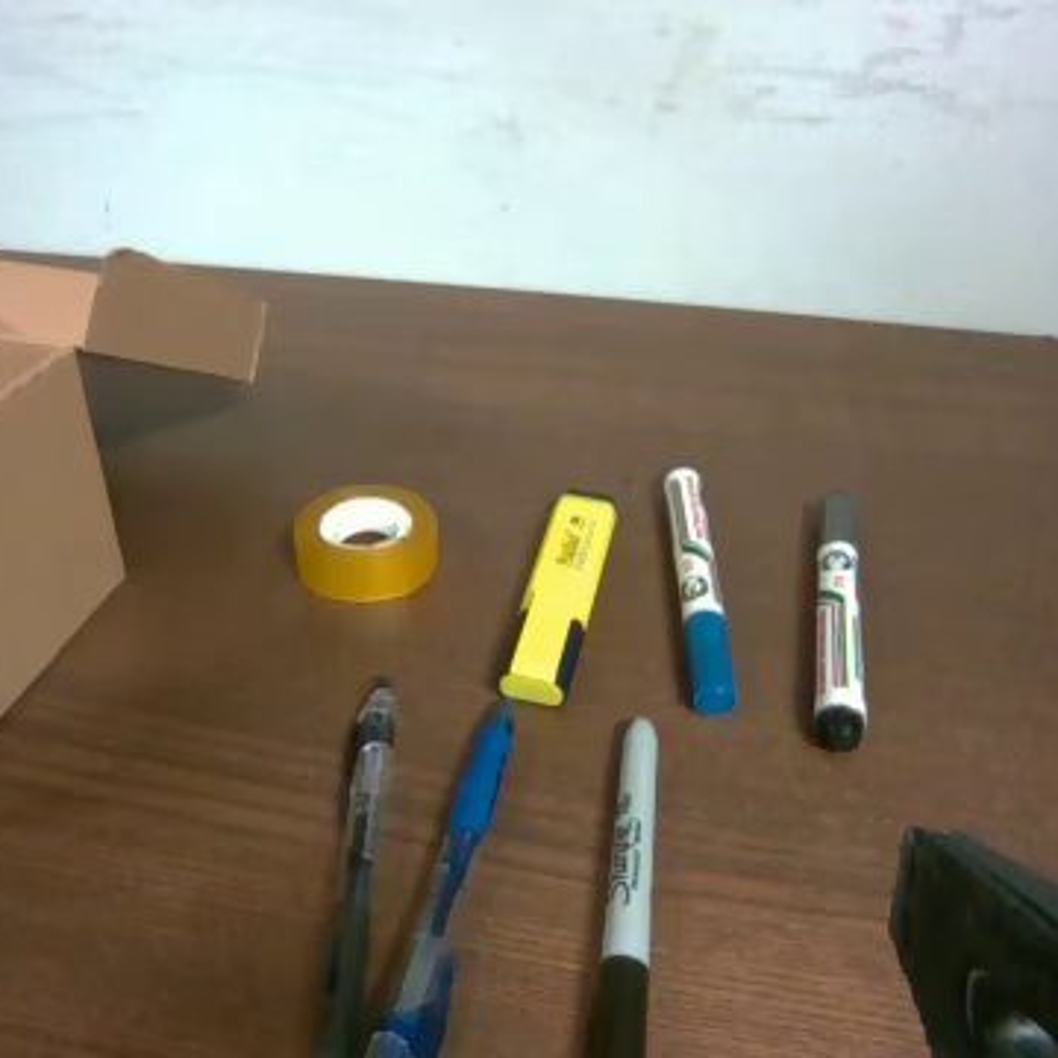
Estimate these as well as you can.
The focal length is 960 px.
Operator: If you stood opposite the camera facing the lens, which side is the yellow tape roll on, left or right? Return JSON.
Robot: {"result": "right"}
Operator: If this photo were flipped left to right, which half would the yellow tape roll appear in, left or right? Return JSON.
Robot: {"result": "right"}
